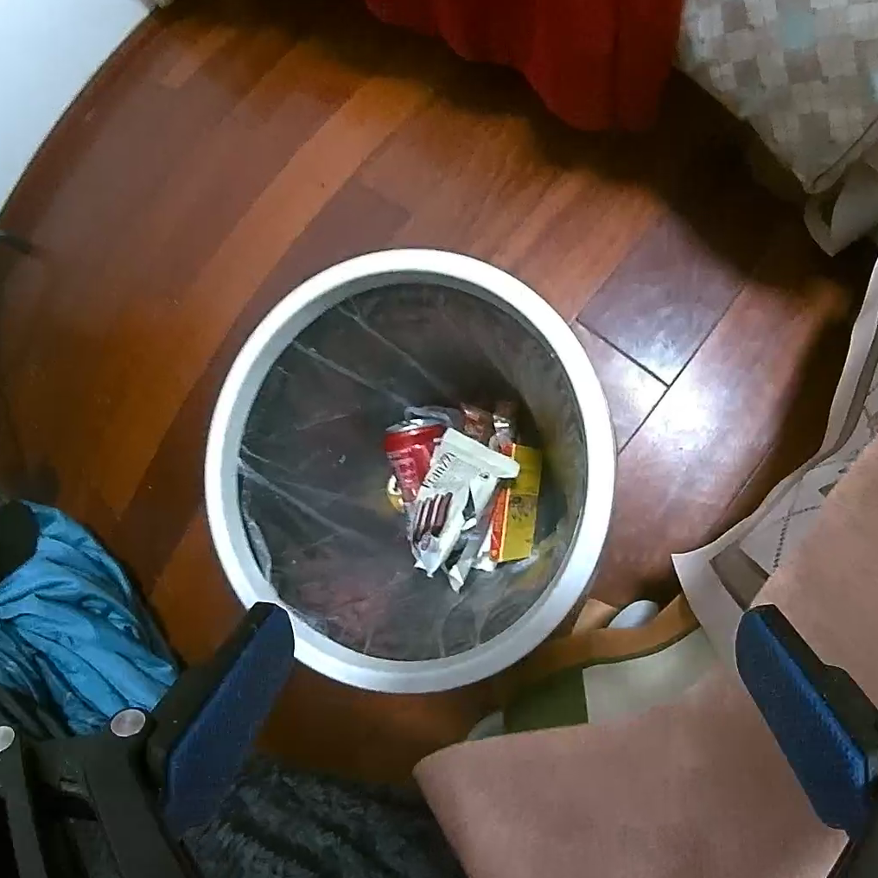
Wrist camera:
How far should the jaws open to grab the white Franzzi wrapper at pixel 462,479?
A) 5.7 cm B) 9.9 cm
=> A
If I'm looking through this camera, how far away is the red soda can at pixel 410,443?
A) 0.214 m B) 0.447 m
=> B
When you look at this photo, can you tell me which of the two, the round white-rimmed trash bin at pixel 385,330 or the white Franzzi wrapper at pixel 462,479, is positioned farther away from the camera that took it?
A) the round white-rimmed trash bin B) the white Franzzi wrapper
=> B
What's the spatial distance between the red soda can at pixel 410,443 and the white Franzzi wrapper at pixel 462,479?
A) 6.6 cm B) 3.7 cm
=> A
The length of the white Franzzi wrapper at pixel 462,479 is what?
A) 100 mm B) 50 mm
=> A
